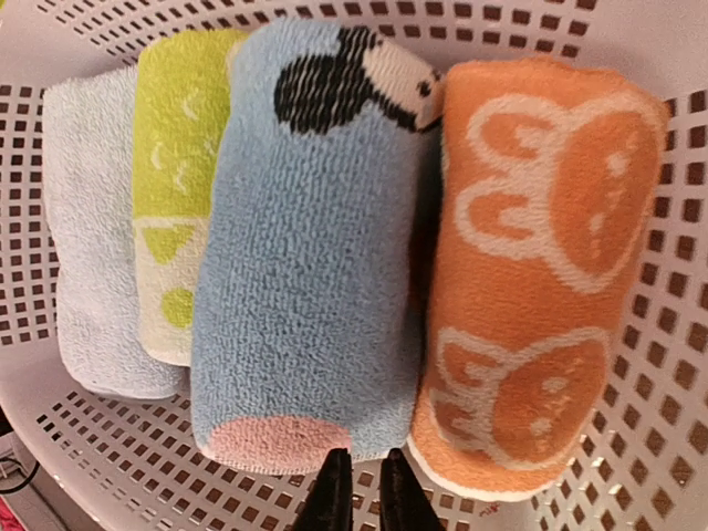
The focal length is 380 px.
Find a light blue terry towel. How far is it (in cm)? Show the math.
Pixel: (305, 356)
Edges: (209, 240), (407, 257)
Apparent span = sqrt((407 - 209)^2 + (257 - 240)^2) = 199 px
Real span ≈ 5.4 cm
Distance = focal length * real span / apparent span = 380 * 5.4 / 199 = 10.3 cm
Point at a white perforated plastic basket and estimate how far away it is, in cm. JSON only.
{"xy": [126, 459], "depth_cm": 15.6}
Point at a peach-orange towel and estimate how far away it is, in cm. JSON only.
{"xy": [554, 146], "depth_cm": 7.4}
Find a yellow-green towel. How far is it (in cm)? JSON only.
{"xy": [183, 83], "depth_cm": 11.6}
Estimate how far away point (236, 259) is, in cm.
9.1
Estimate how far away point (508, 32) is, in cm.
11.2
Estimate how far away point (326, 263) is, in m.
0.090
